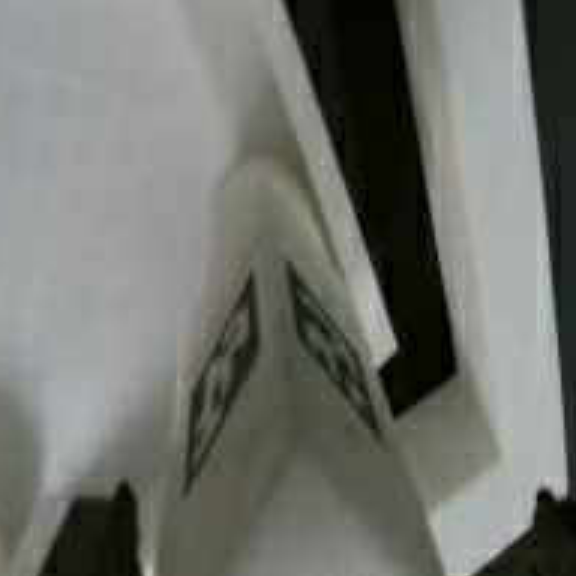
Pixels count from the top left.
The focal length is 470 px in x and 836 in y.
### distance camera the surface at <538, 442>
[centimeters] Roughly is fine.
14 centimeters.

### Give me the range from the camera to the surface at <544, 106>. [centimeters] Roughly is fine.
15 centimeters.

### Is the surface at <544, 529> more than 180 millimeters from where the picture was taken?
No.

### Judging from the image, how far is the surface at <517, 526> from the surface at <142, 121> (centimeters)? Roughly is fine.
13 centimeters.

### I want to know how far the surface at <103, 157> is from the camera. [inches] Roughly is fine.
5 inches.

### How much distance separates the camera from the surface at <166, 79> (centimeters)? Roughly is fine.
13 centimeters.

